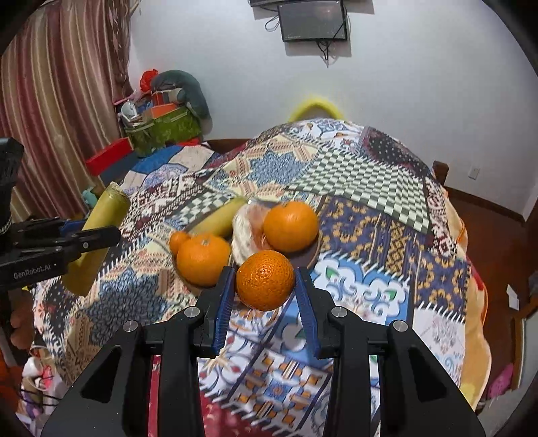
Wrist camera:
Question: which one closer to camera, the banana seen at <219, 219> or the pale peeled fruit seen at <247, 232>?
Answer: The pale peeled fruit is nearer.

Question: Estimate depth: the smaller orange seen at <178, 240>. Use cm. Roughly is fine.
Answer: Maybe 24 centimeters.

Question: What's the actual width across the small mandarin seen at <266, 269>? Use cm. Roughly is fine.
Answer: roughly 3 centimeters

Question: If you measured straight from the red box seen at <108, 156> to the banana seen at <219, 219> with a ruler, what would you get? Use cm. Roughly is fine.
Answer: Just about 101 centimeters.

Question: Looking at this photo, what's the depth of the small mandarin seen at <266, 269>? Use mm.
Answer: Estimated at 111 millimeters.

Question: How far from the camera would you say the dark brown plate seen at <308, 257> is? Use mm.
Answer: 231 millimeters, roughly.

